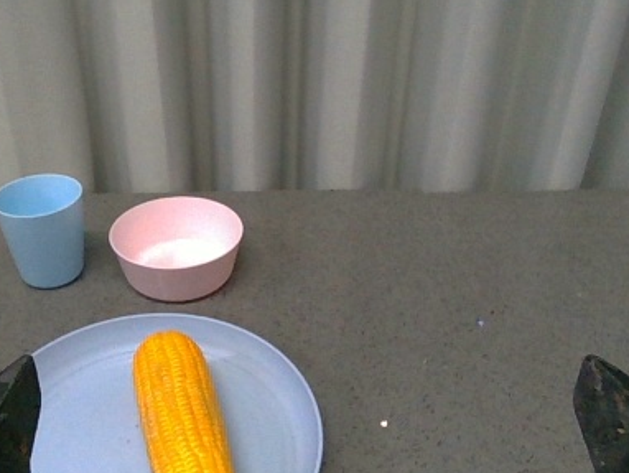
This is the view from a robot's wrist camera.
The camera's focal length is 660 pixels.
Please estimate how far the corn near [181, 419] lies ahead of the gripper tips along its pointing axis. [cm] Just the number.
20.3
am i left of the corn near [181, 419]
No.
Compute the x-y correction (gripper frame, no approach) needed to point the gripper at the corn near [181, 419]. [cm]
left 4.3, down 22.5
